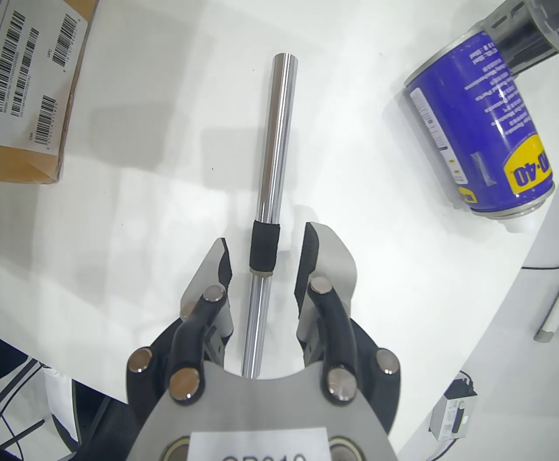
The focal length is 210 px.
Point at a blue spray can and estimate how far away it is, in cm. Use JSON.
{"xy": [480, 131], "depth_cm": 9.8}
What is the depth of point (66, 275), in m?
0.17
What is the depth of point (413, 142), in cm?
13.8
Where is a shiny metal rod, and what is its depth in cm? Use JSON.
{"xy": [275, 144], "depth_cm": 13.5}
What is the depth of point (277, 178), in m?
0.14
